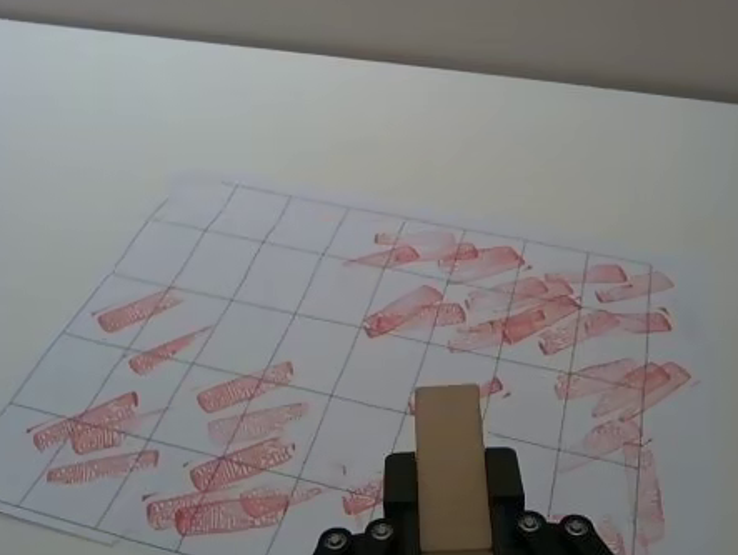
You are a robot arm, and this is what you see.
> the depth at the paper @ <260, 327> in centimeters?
31.2 centimeters
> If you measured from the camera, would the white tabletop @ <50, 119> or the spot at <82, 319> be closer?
the spot at <82, 319>
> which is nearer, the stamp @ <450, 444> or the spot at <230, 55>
the stamp @ <450, 444>
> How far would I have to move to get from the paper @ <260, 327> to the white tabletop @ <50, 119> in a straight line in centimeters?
22.1 centimeters
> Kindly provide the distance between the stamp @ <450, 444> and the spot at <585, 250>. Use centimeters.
20.8 centimeters
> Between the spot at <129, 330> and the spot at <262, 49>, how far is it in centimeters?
24.7 centimeters
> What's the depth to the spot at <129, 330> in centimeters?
31.6 centimeters
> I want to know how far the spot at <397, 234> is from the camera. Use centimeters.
34.7 centimeters
